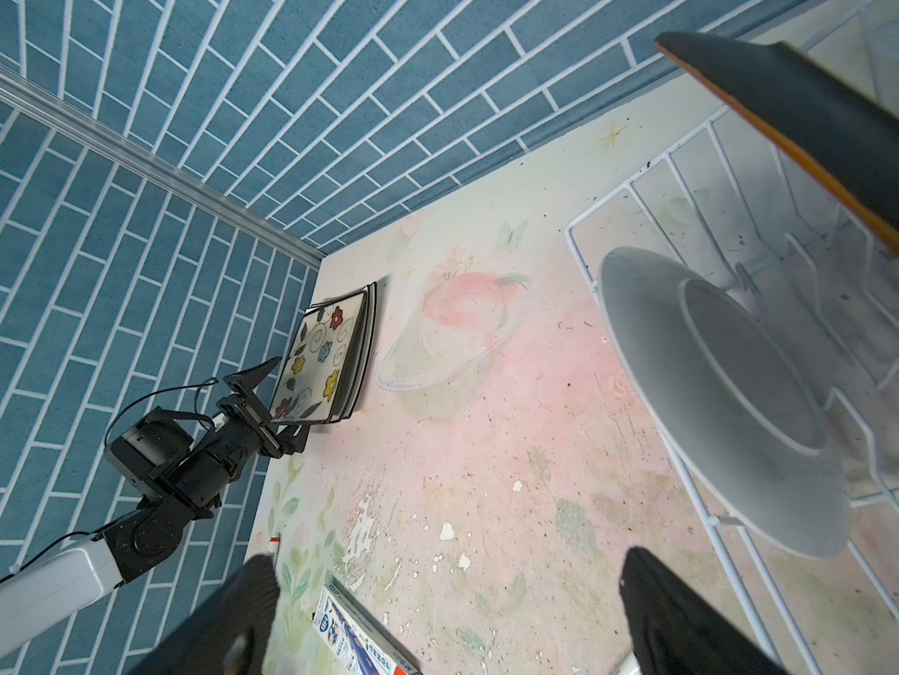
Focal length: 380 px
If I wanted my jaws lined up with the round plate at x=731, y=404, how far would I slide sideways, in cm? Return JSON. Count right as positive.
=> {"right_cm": 13.5}
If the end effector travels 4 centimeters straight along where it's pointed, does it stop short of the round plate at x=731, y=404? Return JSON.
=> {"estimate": true}
